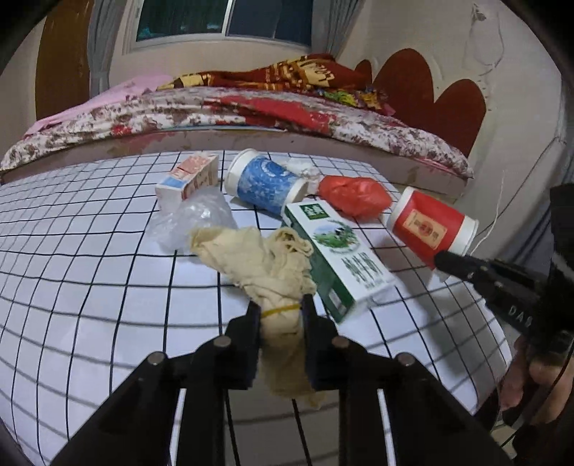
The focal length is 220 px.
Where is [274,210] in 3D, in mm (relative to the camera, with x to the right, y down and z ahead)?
(-6, -39, 252)

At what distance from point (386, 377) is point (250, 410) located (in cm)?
10.2

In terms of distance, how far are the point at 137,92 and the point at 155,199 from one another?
895 millimetres

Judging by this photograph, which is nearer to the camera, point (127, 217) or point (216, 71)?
point (127, 217)

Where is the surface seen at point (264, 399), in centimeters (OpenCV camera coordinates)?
(-1.1, 10.6, 12.4)

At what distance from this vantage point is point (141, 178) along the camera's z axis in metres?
0.301

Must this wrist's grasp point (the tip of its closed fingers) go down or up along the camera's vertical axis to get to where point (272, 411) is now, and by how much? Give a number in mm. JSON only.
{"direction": "down", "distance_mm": 78}

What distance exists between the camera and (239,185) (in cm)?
24.6

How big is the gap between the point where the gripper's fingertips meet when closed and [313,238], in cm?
8.1

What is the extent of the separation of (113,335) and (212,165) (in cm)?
23.4

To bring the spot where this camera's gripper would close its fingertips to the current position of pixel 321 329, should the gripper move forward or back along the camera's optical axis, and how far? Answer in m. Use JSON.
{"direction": "back", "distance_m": 0.044}

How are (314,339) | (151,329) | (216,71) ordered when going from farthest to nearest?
(216,71)
(151,329)
(314,339)

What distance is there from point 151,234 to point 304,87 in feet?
4.373

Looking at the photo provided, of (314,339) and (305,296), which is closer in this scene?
(314,339)

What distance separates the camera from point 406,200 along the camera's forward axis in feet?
0.586

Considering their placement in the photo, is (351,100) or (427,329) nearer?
(427,329)

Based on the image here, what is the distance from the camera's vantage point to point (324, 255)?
0.588 ft

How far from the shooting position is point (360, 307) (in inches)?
6.53

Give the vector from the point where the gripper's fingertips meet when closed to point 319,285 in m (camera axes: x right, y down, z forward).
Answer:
(0.034, 0.000, 0.054)

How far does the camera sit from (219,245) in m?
0.125

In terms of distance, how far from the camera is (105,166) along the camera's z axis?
1.052 feet

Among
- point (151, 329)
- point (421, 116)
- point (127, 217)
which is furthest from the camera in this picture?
point (421, 116)

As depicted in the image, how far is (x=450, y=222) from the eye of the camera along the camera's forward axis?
0.149 m

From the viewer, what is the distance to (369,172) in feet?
1.465

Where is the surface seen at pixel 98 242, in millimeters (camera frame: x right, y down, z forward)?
(-212, -2, 193)

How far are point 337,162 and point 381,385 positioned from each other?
0.466 metres
